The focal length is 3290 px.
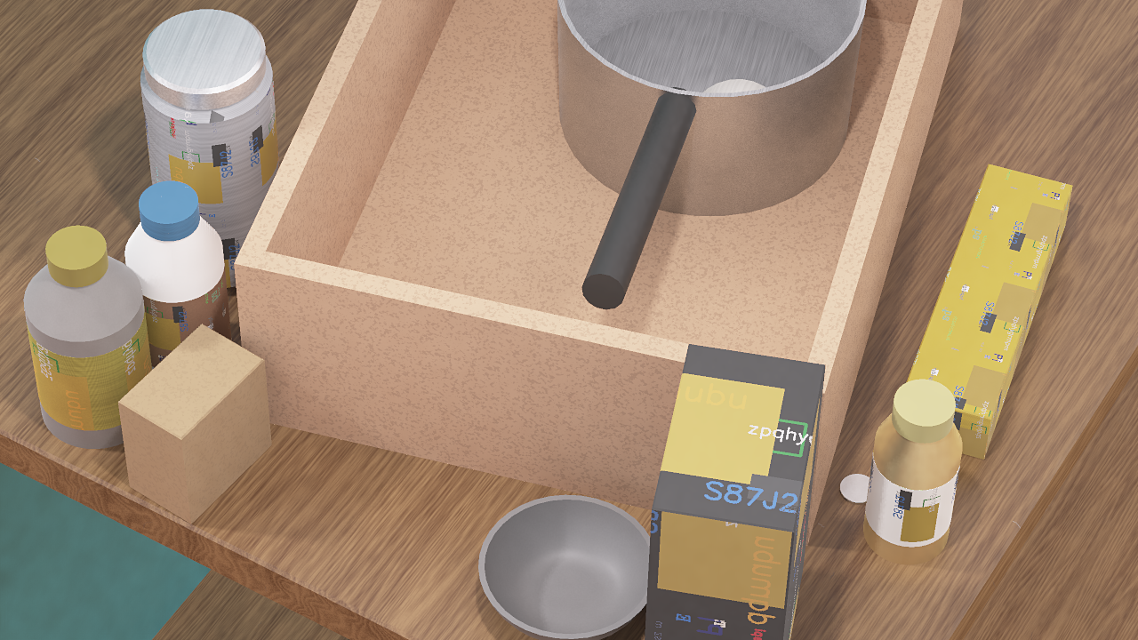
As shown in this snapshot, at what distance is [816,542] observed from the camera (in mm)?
1672

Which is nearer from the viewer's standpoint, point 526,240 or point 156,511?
point 156,511

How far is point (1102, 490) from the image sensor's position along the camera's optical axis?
273.0cm

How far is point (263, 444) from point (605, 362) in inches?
7.97

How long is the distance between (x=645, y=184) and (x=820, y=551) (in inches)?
8.14

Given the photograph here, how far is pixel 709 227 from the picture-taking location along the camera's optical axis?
1.812 metres

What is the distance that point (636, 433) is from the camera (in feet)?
5.387

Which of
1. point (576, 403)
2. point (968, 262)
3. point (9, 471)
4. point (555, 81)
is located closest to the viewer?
point (576, 403)

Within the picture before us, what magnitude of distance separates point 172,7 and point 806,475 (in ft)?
1.947

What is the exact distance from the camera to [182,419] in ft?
5.348

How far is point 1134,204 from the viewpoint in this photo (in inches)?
72.12

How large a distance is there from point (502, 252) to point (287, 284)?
0.644 ft

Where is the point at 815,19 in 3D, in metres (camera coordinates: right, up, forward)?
(0.141, 0.172, 1.884)

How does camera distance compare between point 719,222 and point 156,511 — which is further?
point 719,222

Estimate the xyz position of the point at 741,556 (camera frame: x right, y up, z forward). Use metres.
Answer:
(0.078, -0.107, 1.493)

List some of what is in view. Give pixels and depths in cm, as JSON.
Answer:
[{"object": "coin", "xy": [854, 488], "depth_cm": 169.3}, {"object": "box", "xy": [733, 498], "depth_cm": 148.4}]

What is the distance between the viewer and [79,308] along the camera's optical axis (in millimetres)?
1638

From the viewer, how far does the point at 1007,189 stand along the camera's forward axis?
1.791m
